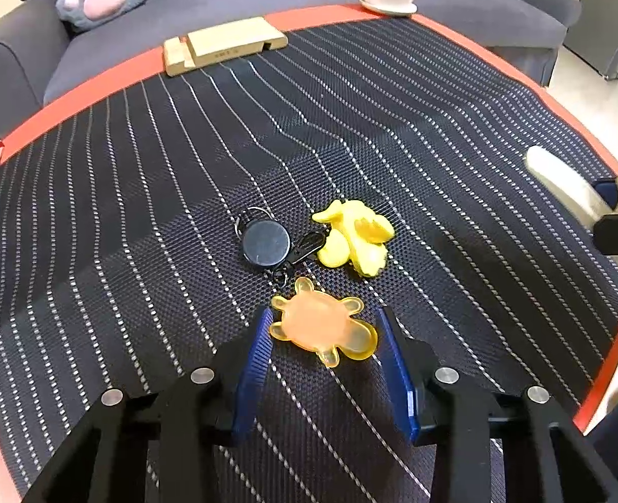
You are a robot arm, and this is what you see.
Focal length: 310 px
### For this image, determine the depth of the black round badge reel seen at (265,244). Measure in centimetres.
Approximately 14.7 cm.

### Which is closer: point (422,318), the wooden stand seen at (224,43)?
Point (422,318).

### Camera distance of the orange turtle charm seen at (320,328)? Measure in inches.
Approximately 4.6 in.

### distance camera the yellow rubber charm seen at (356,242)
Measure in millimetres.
Approximately 143 mm.

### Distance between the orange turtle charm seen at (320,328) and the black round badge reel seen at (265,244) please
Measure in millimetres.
Approximately 51 mm.

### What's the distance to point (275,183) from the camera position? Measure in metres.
Approximately 0.174 m.

